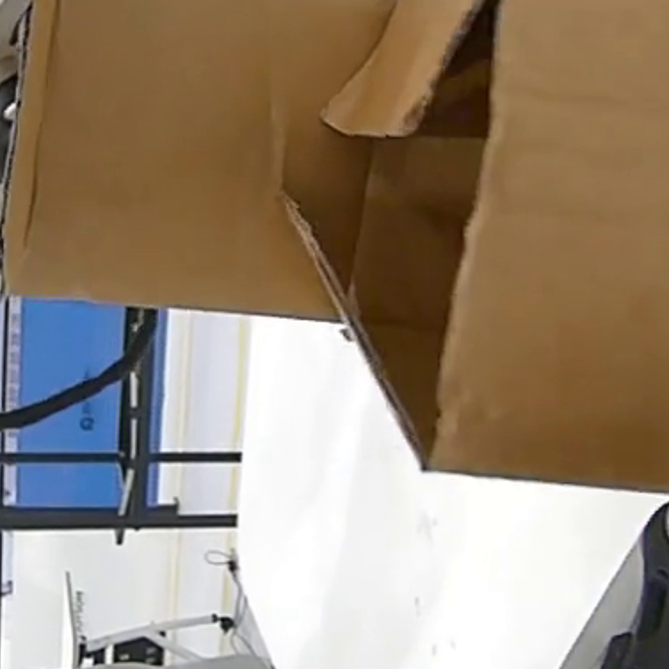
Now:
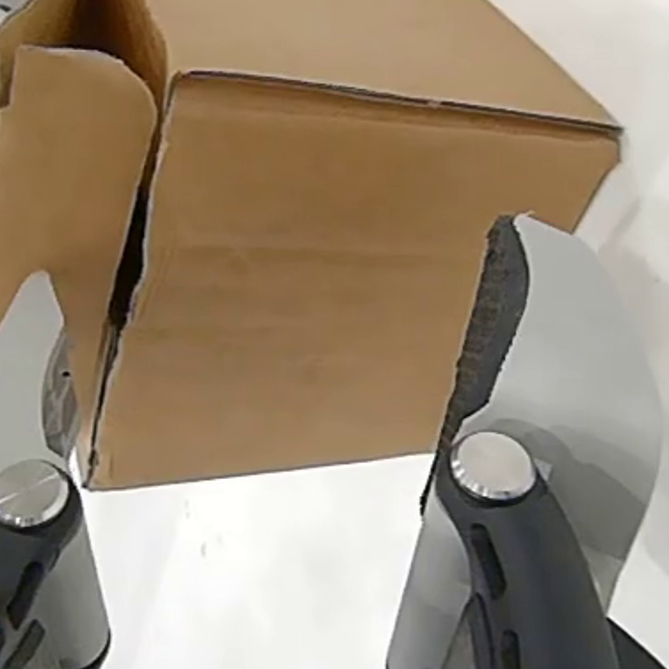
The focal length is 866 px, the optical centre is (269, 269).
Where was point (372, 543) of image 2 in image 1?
out of view
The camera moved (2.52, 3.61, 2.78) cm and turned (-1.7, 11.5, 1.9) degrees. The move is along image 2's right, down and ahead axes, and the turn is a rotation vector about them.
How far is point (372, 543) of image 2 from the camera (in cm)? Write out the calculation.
Same point in image 1: out of view, so can't triangulate
Depth by eye ~ 21.7 cm
